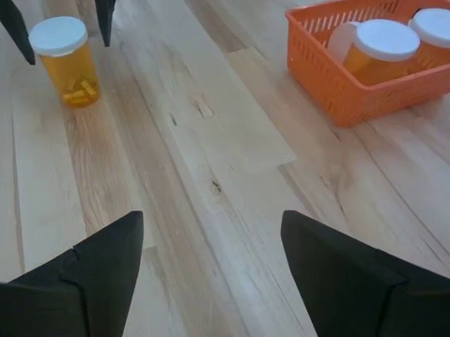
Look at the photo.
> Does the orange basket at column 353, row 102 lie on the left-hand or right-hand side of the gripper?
right
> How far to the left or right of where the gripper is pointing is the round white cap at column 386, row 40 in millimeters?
144 right
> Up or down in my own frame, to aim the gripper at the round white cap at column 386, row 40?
up
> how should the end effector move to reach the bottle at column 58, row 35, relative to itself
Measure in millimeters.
109 left, then 71 up, then 163 forward
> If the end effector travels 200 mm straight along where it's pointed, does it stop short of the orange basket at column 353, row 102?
nope
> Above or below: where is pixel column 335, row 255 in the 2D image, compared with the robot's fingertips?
below
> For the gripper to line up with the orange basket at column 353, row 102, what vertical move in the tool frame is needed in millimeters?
22 up
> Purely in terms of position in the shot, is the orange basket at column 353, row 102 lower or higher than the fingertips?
higher
